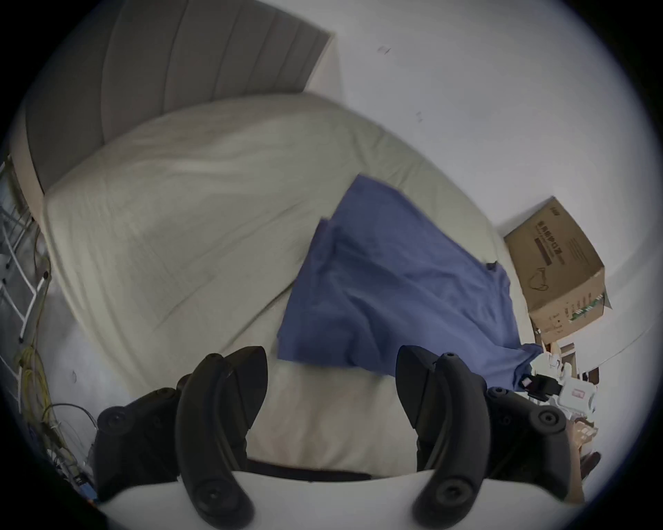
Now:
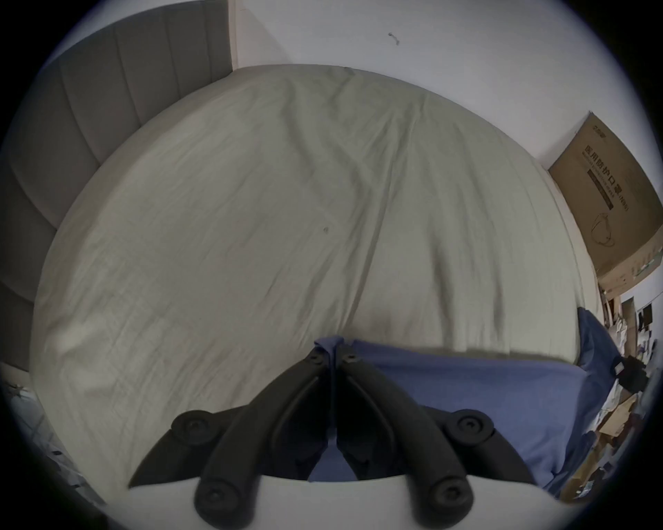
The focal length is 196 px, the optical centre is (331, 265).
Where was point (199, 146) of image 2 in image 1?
[317, 139]
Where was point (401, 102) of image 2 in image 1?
[407, 162]
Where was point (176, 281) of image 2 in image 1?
[326, 180]
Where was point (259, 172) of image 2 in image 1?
[351, 166]
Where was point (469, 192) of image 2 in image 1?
[427, 208]
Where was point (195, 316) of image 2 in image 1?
[335, 192]
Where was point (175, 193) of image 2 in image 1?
[314, 153]
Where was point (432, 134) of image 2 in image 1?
[417, 183]
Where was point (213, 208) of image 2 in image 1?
[336, 168]
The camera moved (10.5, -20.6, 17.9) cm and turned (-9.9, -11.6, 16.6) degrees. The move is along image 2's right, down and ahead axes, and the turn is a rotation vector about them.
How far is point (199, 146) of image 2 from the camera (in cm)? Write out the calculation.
In image 1: (317, 139)
Lens distortion: too large to triangulate
Estimated depth ≈ 16.7 cm
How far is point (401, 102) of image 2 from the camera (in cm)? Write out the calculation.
In image 1: (407, 162)
Lens distortion: too large to triangulate
Estimated depth ≈ 29.3 cm
